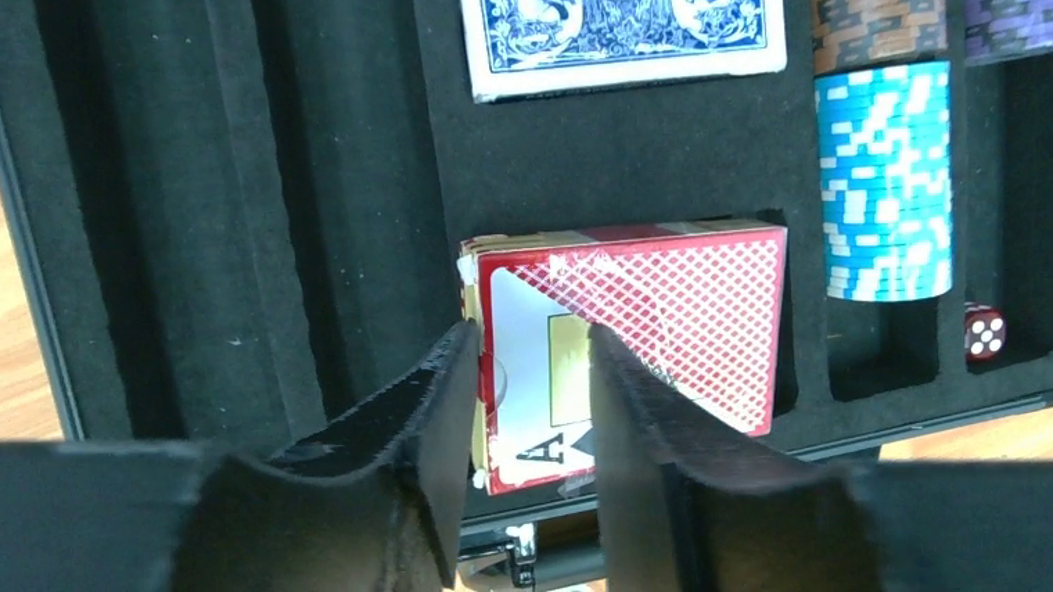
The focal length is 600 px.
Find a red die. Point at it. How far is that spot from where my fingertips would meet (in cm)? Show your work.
Where the fingertips would meet: pixel (533, 335), depth ≈ 14.9 cm
Red die: pixel (983, 315), depth ≈ 20.7 cm
Ahead = object depth - fingertip depth = 20.7 - 14.9 = 5.8 cm
Right of the fingertips ≈ 15.7 cm
Down from the fingertips ≈ 0.0 cm
Straight-line distance = √(ahead² + right² + down²) = √(5.8² + 15.7² + 0.0²) = 16.7 cm
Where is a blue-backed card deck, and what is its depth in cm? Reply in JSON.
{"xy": [607, 6], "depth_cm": 15.9}
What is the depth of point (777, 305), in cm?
17.4
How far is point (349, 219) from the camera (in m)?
0.182
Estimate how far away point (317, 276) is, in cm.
17.7
